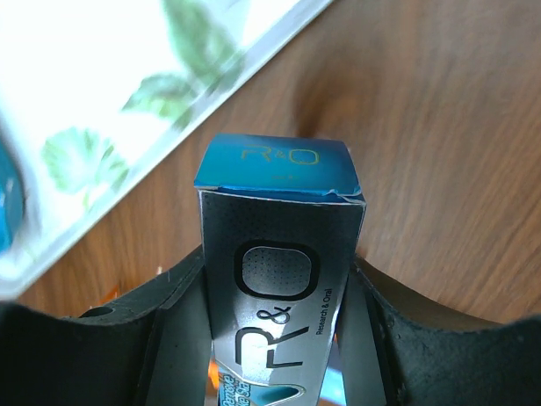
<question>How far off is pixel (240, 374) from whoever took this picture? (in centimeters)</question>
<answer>I'd say 13.7 centimeters.</answer>
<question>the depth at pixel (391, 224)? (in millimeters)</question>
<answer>Maybe 221 millimeters.</answer>
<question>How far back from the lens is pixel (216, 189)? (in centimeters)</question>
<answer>I'd estimate 9.3 centimeters.</answer>
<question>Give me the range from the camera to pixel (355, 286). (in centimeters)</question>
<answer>About 9.7 centimeters.</answer>
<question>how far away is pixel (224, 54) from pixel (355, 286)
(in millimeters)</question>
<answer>~146 millimeters</answer>
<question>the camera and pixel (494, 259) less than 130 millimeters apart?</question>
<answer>no</answer>
